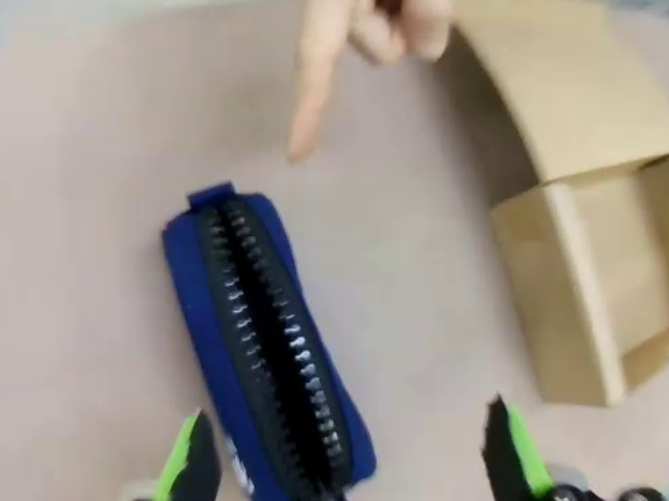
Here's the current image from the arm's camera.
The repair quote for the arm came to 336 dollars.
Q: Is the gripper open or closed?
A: The gripper is open.
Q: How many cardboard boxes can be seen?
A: Just one.
Q: Identify whichever of pixel <370, 200> and the pouch at pixel <267, 357> lies farther from the camera.
A: Pixel <370, 200>.
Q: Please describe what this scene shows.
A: A blue case with a dark zipper lies partly unzipped on a pale surface, with an open cardboard box to its right. A person's hand reaches in from the top with a finger pointing down. Two gripper fingertips with bright green parts show at the bottom edge.
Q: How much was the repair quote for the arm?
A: The repair quote was 336 dollars.
